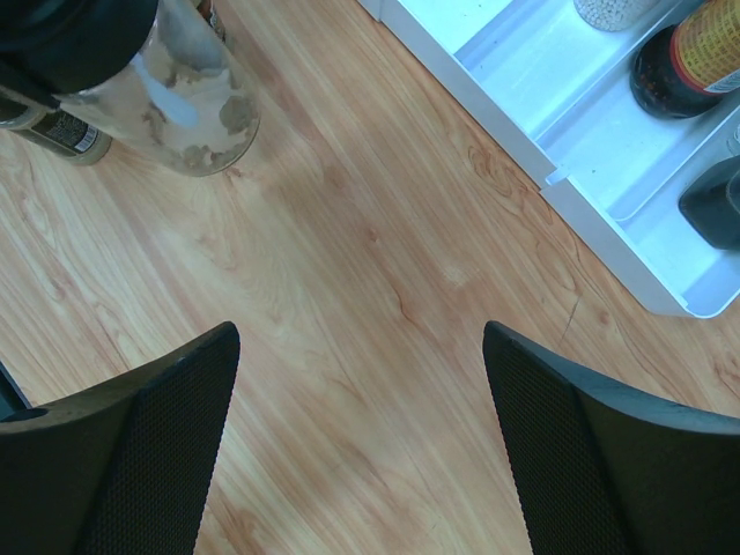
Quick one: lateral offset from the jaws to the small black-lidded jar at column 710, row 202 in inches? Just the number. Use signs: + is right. 9.5
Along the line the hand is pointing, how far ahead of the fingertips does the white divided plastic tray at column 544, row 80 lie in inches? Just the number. 9.6
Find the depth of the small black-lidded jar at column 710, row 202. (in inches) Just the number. 12.1
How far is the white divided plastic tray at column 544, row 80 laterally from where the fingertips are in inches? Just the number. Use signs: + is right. 5.3
